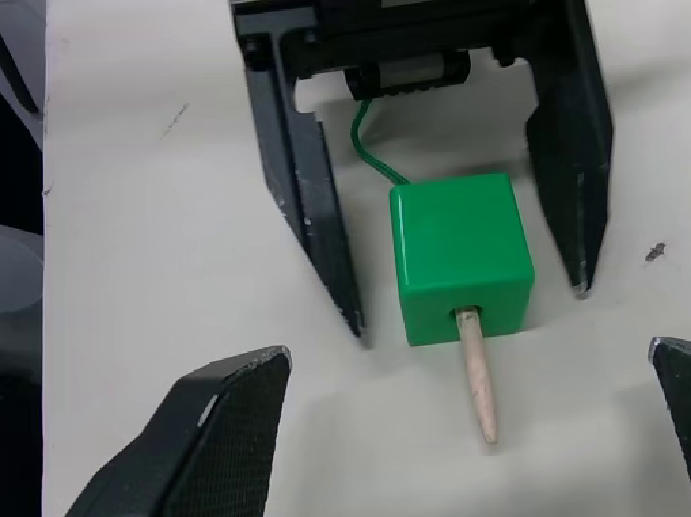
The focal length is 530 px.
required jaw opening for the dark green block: 3 centimetres
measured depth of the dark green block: 11 centimetres
